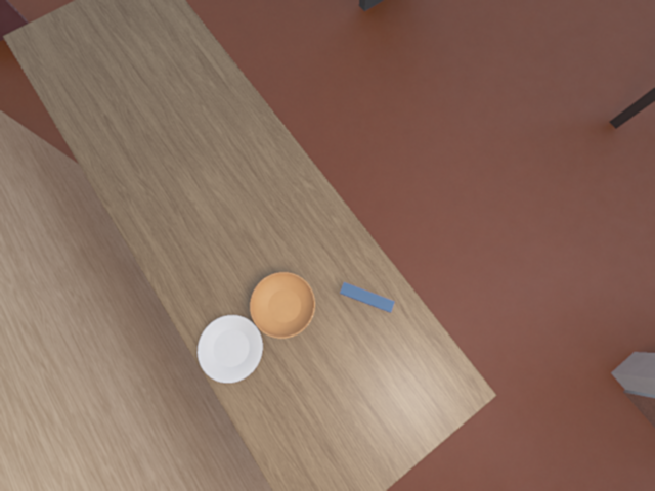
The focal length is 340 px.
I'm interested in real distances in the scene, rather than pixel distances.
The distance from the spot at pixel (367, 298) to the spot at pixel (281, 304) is 23.9 cm.
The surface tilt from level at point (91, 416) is 90°.
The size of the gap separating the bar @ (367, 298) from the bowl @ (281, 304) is 7.4 cm.
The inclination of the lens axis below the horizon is 75°.
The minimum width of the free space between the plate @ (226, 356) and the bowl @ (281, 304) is 1.6 cm.
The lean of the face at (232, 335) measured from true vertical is 89°.
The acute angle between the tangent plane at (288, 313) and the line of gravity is 90°.
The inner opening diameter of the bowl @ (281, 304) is 16.8 cm.
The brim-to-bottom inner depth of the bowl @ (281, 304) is 4.2 cm.
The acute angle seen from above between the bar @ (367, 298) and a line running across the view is 21°.
